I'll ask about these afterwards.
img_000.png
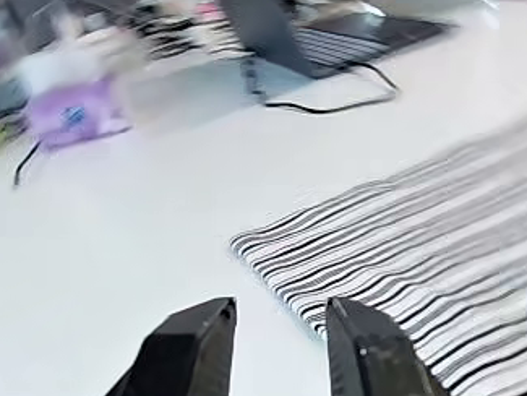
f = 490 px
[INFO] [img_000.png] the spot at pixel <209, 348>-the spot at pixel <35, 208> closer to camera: The spot at pixel <209, 348>.
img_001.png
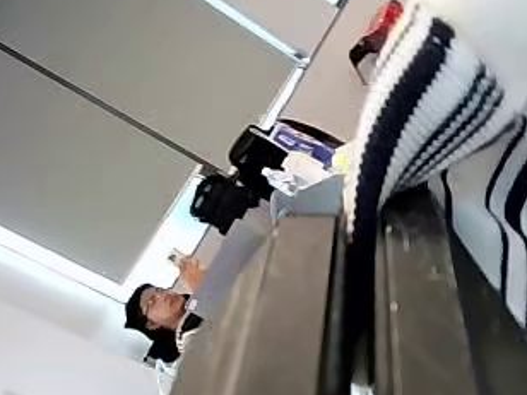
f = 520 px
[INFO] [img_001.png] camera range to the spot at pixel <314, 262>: 7 cm.
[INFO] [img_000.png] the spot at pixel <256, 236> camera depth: 39 cm.
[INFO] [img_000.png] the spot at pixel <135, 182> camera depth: 53 cm.
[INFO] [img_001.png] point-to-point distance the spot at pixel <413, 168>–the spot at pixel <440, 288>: 2 cm.
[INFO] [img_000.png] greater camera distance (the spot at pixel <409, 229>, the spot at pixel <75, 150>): The spot at pixel <75, 150>.
